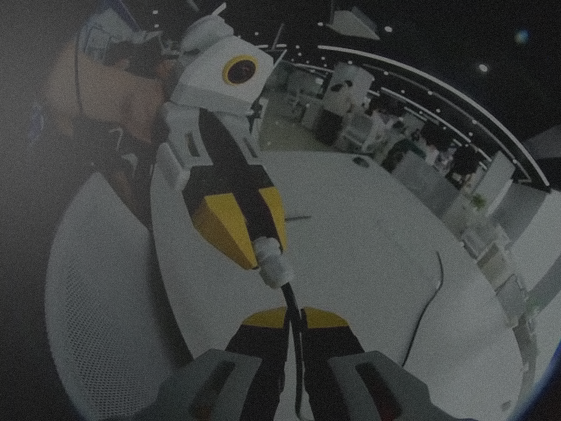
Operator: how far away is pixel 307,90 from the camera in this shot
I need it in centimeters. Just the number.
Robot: 439.7
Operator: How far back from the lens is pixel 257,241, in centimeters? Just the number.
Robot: 11.3
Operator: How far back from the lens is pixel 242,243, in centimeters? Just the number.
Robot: 10.2
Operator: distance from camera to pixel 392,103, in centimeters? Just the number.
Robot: 240.3
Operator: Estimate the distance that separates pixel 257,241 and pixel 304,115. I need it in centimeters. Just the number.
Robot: 423.0
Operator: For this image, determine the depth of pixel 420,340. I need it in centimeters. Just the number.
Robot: 27.0
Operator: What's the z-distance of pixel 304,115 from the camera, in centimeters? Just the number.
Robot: 365.3
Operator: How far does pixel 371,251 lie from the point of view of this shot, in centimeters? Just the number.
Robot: 43.9
